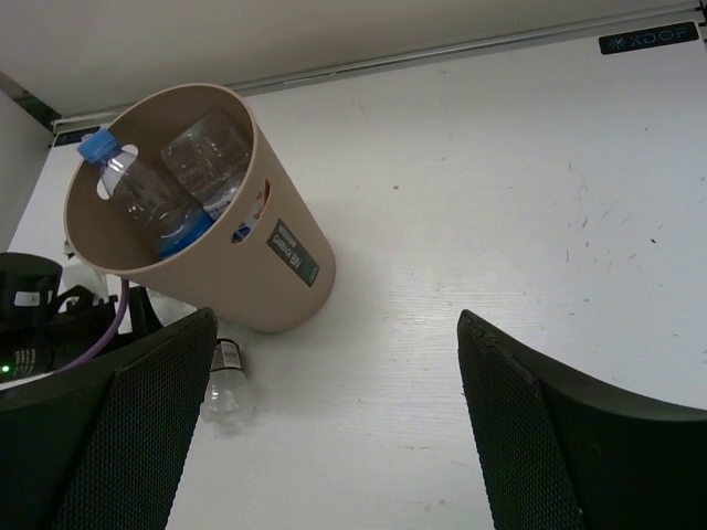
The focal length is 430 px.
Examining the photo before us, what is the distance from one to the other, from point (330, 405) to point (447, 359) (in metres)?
0.143

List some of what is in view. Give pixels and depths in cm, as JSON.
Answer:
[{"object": "bin", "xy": [238, 237], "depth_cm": 35.7}]

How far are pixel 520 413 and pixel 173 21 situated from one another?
78.9 cm

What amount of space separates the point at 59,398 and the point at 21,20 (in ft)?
2.967

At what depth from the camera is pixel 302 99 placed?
706 mm

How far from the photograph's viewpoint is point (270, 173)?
1.220 ft

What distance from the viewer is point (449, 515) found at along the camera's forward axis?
41.9 centimetres

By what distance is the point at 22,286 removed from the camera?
37.9 cm

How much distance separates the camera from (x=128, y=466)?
94 mm

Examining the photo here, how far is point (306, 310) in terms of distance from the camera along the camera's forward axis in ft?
1.721

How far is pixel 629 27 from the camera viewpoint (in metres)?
0.584

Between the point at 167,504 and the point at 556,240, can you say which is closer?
the point at 167,504

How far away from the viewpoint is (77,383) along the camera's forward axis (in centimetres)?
8.4

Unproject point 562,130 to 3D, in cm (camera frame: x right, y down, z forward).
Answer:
(26.7, -18.0, 54.9)

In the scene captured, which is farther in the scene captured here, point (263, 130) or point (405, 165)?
point (263, 130)

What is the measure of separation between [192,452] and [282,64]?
61.7 centimetres

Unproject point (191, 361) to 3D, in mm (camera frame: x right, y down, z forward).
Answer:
(-48, 27, 128)

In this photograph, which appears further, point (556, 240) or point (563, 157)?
point (563, 157)
